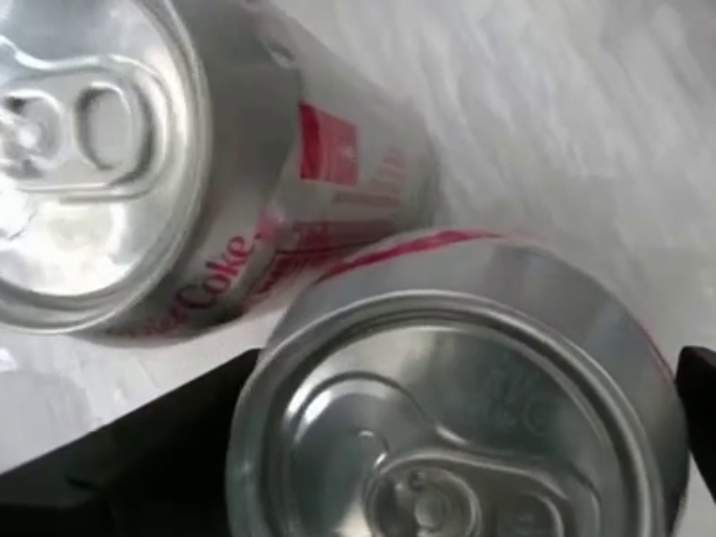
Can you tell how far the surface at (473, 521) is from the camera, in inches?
Roughly 2.8 in from the viewpoint.

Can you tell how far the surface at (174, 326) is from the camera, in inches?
Roughly 3.5 in from the viewpoint.

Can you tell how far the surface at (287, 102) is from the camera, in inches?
Roughly 3.3 in from the viewpoint.

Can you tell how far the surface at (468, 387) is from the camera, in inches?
Roughly 2.8 in from the viewpoint.

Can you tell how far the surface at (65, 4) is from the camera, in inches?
Roughly 3.3 in from the viewpoint.

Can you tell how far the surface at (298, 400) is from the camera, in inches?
Roughly 3.1 in from the viewpoint.

